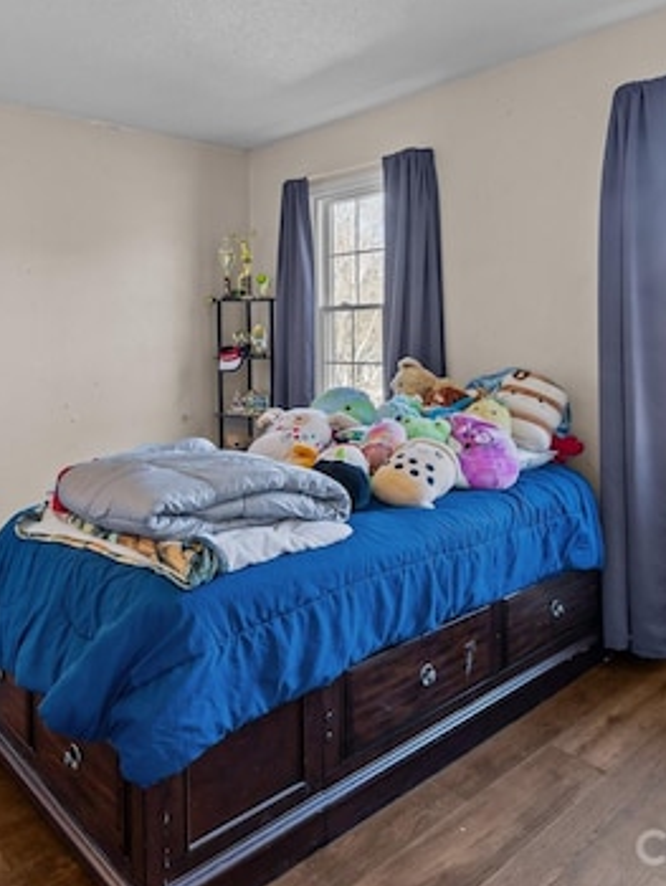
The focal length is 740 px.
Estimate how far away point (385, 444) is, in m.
2.633
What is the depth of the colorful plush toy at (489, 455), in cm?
266.4
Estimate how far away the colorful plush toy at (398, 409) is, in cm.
310.1
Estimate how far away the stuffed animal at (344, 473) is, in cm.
233.6
